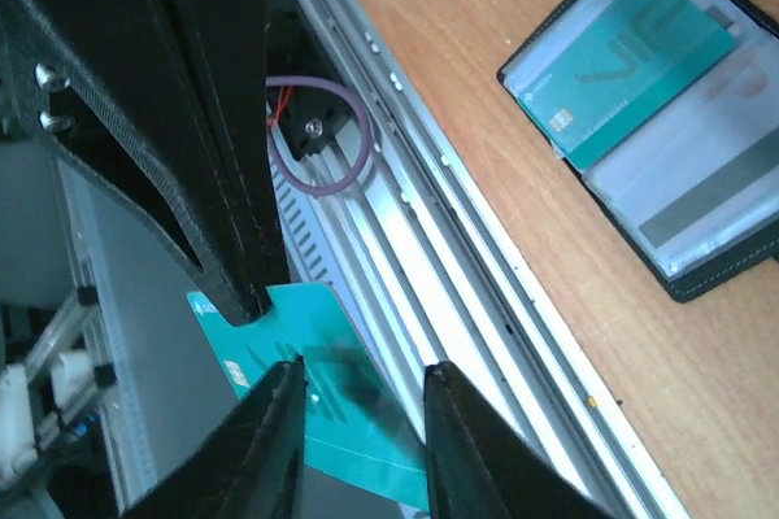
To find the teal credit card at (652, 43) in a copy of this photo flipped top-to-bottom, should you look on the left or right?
Right
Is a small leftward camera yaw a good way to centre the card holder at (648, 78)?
No
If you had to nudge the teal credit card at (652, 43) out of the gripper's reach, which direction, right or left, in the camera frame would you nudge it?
Right
